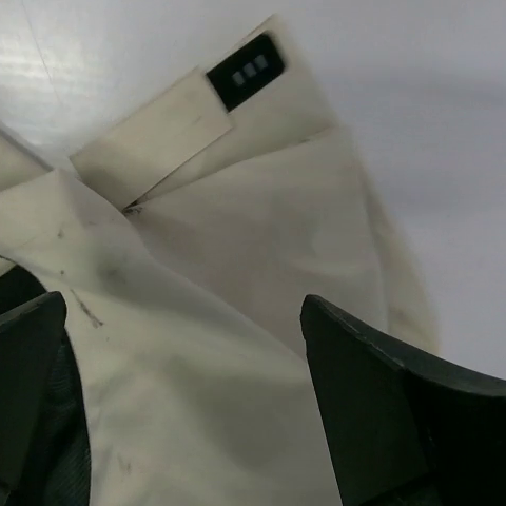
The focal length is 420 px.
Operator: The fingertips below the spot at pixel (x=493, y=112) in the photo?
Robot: Yes.
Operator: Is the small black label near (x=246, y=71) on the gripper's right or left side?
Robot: Right.
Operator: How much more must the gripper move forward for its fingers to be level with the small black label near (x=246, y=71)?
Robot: About 10.0 centimetres.
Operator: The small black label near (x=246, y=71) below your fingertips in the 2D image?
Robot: No.
